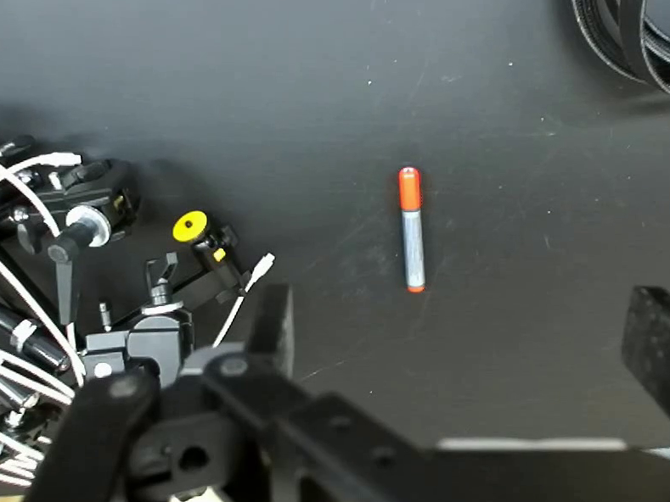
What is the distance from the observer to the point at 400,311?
0.66 m

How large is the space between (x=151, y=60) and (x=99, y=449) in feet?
1.61

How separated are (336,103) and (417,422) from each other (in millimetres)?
399

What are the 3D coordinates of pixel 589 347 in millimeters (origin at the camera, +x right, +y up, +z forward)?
(281, -106, 684)

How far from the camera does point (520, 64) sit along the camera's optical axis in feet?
1.73

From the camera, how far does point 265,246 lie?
0.62 meters

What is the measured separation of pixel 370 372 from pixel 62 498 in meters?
0.63

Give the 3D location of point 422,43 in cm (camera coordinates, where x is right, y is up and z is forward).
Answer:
(7.4, 17.5, 52.1)

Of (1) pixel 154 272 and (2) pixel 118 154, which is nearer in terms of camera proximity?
(1) pixel 154 272

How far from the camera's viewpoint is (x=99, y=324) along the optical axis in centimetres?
59.0

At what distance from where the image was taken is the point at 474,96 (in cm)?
54.2

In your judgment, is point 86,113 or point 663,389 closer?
point 663,389

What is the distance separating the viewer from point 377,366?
69.8 cm

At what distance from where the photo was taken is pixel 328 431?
9.1 centimetres

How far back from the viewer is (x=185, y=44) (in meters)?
0.52

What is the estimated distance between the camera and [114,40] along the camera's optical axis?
522 mm

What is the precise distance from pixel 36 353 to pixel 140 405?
1.620 ft

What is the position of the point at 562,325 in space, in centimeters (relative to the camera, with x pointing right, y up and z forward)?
(24.5, -8.0, 66.7)

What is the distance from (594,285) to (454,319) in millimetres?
148

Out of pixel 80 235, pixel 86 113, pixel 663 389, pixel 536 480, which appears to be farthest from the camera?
pixel 86 113

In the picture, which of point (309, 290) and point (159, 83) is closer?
point (159, 83)

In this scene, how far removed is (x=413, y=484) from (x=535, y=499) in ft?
0.06

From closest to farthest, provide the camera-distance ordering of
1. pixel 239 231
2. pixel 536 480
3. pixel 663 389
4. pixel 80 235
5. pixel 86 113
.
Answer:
1. pixel 536 480
2. pixel 663 389
3. pixel 80 235
4. pixel 86 113
5. pixel 239 231
